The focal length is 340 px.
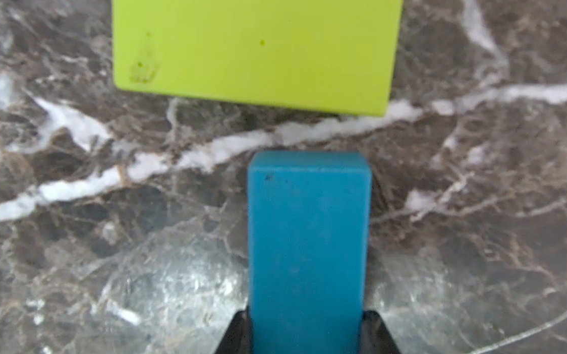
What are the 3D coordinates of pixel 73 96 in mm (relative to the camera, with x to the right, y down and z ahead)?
(-55, -20, 91)

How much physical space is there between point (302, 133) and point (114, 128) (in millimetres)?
51

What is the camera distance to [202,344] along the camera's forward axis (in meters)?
0.114

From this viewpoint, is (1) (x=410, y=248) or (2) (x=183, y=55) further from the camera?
(1) (x=410, y=248)

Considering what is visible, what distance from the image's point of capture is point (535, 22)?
0.254 ft

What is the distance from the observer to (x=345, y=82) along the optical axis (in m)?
0.070

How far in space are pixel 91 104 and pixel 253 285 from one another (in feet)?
0.201

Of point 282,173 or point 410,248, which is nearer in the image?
point 282,173

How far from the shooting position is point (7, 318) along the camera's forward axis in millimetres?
115

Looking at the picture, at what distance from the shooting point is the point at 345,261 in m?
0.082

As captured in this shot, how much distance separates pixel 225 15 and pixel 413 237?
0.074 m

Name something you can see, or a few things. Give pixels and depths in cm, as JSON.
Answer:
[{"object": "lime-green block", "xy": [256, 24], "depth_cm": 6.8}]

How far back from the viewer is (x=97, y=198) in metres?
0.100

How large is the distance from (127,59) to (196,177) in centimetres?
3.4

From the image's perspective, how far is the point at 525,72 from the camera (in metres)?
0.081

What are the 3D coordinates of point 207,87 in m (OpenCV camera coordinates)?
(-0.017, -0.018, 0.074)

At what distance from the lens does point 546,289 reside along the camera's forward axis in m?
0.101
